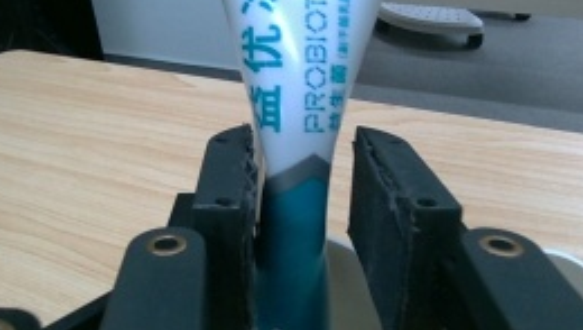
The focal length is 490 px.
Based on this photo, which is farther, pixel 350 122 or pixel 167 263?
pixel 350 122

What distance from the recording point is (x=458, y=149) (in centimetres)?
31.6

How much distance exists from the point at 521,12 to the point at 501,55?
0.574 meters

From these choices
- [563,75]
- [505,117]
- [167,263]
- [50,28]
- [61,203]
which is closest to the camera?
[167,263]

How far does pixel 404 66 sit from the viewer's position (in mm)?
1742

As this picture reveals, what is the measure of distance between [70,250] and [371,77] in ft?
4.991

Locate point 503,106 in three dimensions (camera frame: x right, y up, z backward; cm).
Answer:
(64.5, 18.0, -152.0)

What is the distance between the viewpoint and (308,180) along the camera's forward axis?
8.9 centimetres

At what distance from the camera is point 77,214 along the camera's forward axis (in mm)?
273

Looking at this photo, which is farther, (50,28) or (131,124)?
(50,28)

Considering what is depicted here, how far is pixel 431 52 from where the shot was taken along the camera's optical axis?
181.9 cm

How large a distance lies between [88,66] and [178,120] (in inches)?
5.24

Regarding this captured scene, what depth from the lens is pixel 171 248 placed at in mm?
69

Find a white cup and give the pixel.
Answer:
(572, 277)

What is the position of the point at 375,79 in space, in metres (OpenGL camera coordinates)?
(0.285, 0.292, -1.672)

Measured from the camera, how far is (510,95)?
61.93 inches

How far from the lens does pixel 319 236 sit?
92mm

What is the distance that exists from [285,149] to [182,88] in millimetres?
314
